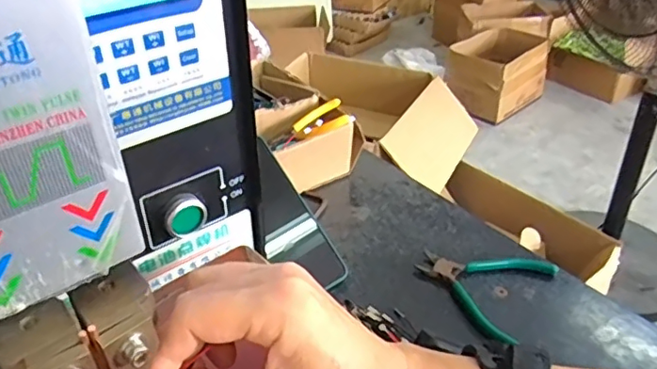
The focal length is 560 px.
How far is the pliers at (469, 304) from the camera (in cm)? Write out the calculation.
Opposite edges: (415, 265), (559, 270)
Actual size across the line of sight ≈ 13.1 cm
Size in pixels = √((559 - 415)² + (270 - 265)²) = 144 px
Depth = focal length × actual size / size in pixels = 560 × 13.1 / 144 = 50.9 cm
